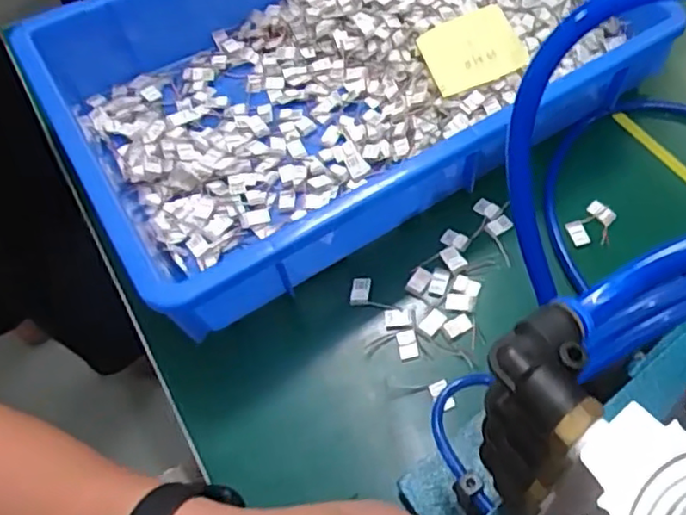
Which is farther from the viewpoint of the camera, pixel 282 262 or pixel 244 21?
pixel 244 21

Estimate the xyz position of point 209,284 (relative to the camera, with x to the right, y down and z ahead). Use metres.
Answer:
(-0.069, 0.013, 0.377)

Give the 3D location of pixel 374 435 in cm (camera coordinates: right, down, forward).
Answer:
(2.3, 10.5, 39.6)

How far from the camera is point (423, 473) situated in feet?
1.202

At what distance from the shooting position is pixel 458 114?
467mm

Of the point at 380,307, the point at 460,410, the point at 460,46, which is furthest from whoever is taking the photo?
the point at 460,46

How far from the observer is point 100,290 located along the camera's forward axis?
41.23 inches

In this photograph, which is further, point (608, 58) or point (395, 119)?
point (395, 119)

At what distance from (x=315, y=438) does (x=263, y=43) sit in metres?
0.345

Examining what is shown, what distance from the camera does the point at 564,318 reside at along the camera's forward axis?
135 millimetres

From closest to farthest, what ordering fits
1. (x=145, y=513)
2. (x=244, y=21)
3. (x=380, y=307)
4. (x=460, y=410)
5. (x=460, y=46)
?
1. (x=145, y=513)
2. (x=460, y=410)
3. (x=380, y=307)
4. (x=460, y=46)
5. (x=244, y=21)

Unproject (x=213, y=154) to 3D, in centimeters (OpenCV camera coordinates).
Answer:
(-9.5, -8.2, 51.3)

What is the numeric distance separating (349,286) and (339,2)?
269 millimetres

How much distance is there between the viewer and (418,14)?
51.8 centimetres

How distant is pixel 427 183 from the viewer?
420 mm

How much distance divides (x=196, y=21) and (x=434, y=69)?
9.00 inches

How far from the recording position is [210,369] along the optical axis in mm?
434

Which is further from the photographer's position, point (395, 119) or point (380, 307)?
point (395, 119)

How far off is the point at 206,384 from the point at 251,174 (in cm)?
15.9

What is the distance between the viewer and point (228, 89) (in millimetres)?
558

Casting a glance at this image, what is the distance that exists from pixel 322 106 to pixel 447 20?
0.415 ft

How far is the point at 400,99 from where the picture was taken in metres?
0.511

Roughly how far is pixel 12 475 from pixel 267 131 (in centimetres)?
28.4
